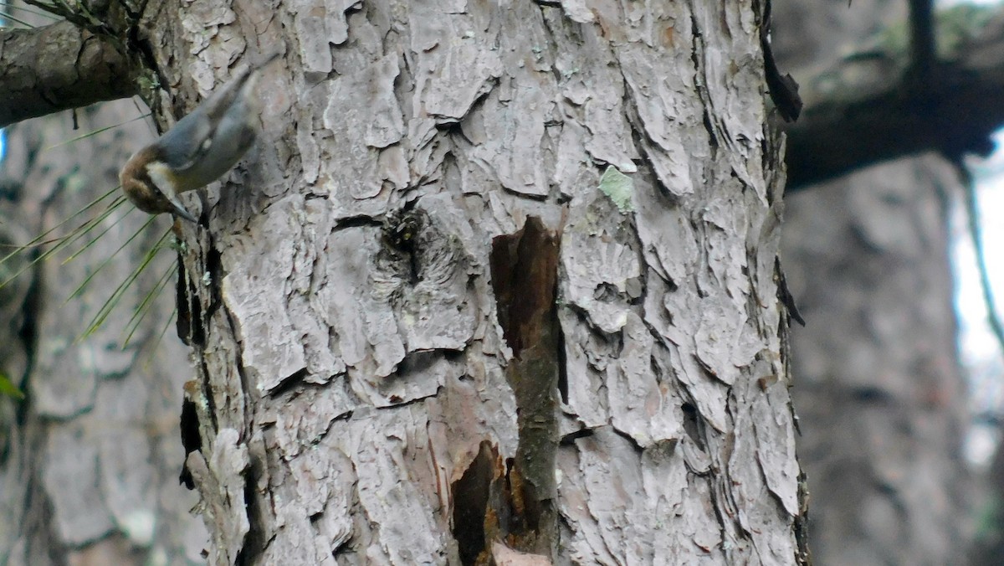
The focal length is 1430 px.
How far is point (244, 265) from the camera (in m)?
0.670
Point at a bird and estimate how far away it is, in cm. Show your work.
Location: (197, 148)
Edge pixels: (135, 204), (277, 58)
Apparent size = √((277 - 135)² + (204 - 58)²) = 204 px
Physical size ≈ 9.8 cm
Depth = focal length × physical size / apparent size = 1430 × 9.8 / 204 = 68.7 cm
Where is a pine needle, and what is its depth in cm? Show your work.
Location: (122, 289)
Edge pixels: (79, 340), (169, 231)
Apparent size = √((169 - 79)² + (340 - 231)²) = 141 px
Physical size ≈ 8.2 cm
Depth = focal length × physical size / apparent size = 1430 × 8.2 / 141 = 83.2 cm
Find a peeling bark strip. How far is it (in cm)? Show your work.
Location: (530, 376)
Edge pixels: (527, 219), (536, 551)
Apparent size = √((536 - 527)² + (551 - 219)²) = 332 px
Physical size ≈ 14.1 cm
Depth = focal length × physical size / apparent size = 1430 × 14.1 / 332 = 60.7 cm
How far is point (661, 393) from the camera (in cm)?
64.9
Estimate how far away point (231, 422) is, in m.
0.657
